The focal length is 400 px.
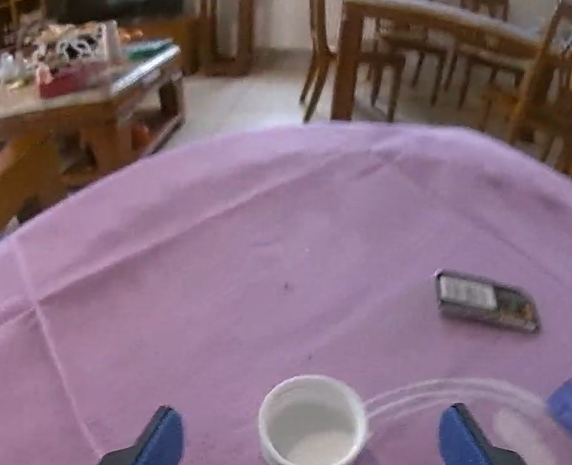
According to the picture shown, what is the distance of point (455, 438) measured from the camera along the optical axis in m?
0.09

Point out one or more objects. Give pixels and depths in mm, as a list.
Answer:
- dark packet (489, 304): 203 mm
- purple worktop (240, 282): 213 mm
- small white cup (312, 438): 138 mm

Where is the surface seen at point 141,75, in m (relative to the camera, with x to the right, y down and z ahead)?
(-0.596, -0.677, 1.507)

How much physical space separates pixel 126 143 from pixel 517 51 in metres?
1.72

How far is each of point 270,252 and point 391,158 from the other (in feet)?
0.50

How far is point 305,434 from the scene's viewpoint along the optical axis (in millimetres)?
140

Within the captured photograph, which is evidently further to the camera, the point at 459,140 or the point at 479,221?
the point at 459,140

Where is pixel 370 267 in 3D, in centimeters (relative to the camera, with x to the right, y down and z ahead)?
(4.8, 1.9, 22.6)

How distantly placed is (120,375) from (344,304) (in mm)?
118

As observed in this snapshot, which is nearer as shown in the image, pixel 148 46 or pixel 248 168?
pixel 248 168

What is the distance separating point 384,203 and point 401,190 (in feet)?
0.08

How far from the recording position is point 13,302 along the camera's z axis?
0.640 ft

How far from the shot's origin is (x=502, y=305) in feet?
0.67

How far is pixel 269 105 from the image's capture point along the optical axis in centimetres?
232.2

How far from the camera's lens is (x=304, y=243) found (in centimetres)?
24.0

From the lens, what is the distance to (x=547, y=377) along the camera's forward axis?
0.17 m

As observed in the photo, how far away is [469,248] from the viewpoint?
24.2 centimetres

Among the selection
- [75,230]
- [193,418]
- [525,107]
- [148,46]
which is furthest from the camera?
[148,46]
